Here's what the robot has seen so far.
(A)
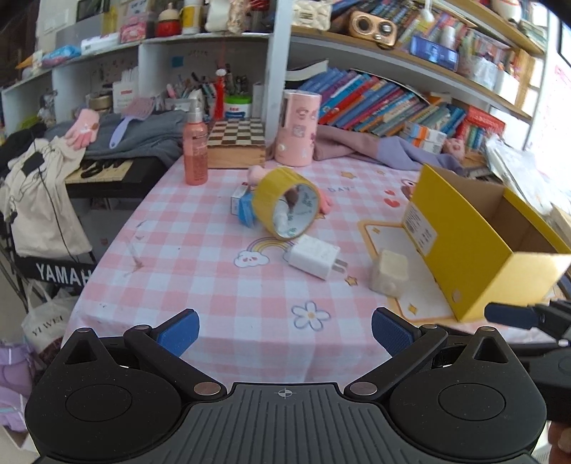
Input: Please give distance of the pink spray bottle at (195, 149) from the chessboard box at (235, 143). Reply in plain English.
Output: The Euclidean distance from the pink spray bottle at (195, 149) to the chessboard box at (235, 143) measures 124 millimeters.
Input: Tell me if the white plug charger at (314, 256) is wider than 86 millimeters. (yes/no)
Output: no
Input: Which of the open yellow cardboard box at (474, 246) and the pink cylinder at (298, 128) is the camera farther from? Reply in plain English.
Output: In terms of distance to the camera, between the open yellow cardboard box at (474, 246) and the pink cylinder at (298, 128) the larger belongs to the pink cylinder.
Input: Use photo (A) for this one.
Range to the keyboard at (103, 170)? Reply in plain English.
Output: The distance between the lens and the keyboard at (103, 170) is 452 millimeters.
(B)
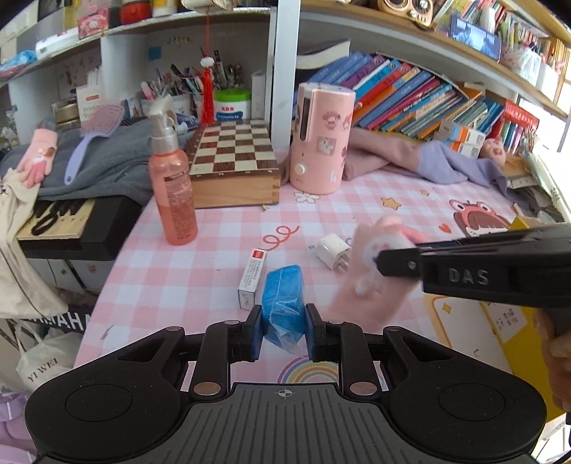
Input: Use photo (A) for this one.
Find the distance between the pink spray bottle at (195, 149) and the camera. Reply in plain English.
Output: The distance from the camera to the pink spray bottle at (195, 149) is 411 millimeters.
